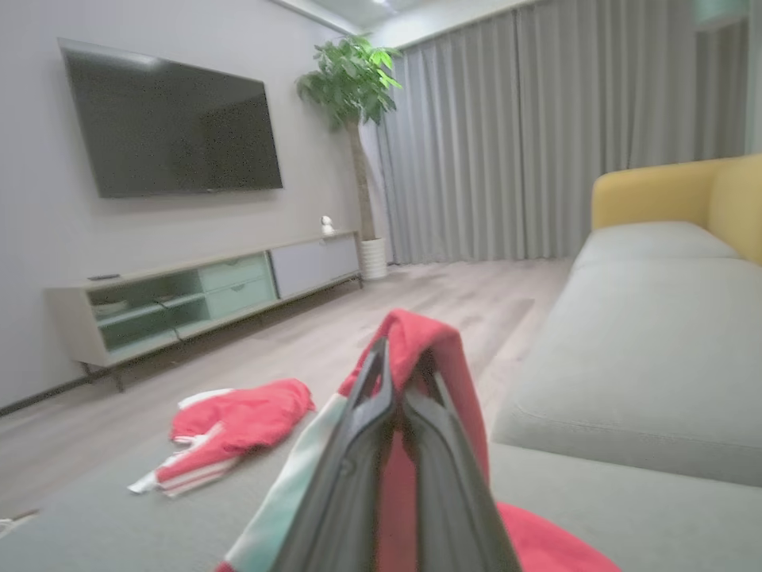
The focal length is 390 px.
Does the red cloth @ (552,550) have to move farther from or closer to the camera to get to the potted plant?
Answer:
Farther
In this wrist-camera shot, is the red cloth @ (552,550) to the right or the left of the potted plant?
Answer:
Right
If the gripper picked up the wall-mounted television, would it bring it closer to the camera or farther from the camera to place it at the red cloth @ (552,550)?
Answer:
Closer
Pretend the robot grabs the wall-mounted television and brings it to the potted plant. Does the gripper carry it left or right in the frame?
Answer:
Right
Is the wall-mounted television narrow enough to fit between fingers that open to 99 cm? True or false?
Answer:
True
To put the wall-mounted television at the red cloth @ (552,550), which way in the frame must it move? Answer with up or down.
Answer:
Down
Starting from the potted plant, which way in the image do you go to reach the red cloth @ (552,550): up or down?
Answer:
Down
